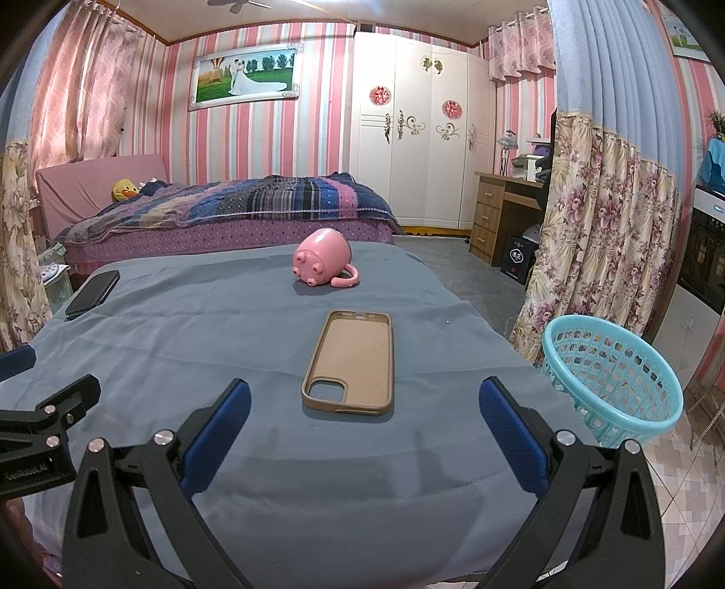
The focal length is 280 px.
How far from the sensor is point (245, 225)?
118.6 centimetres

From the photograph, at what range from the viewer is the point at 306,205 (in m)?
1.225

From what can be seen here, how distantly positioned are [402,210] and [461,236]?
0.730 metres

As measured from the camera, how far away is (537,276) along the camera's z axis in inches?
32.14

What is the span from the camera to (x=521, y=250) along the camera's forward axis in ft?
5.917

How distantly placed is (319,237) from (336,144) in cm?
292.3

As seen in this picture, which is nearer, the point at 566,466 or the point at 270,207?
the point at 566,466

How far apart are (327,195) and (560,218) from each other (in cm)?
100.1

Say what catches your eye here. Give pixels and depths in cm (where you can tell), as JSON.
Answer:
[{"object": "tan phone case", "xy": [350, 360], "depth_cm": 26.5}, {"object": "bed", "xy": [235, 208], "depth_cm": 117.7}, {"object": "turquoise plastic basket", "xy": [612, 375]}, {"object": "pink pig-shaped mug", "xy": [323, 263], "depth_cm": 39.4}]

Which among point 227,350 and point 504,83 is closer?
point 227,350

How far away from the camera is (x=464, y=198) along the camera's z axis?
8.874 feet

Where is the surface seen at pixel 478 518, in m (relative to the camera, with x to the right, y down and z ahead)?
(0.074, 0.142, 0.125)

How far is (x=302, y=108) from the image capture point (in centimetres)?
255.0

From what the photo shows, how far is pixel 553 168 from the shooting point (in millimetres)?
670

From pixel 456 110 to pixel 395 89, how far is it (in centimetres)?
67.0

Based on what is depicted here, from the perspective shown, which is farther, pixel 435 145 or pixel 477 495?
pixel 435 145

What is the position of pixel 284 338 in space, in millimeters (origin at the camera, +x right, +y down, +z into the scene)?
(-85, 44, 292)

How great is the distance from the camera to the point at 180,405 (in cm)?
19.0
